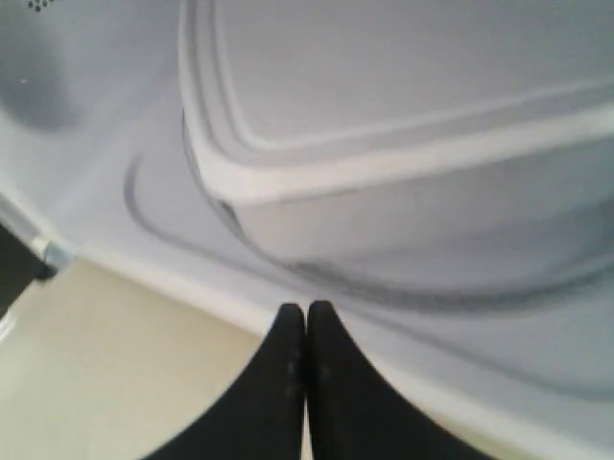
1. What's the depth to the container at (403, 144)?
12.1 cm
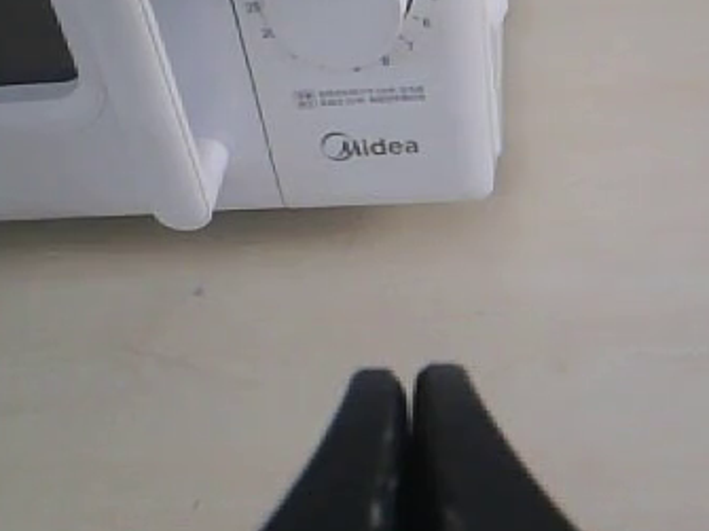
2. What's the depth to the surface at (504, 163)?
42.9 cm
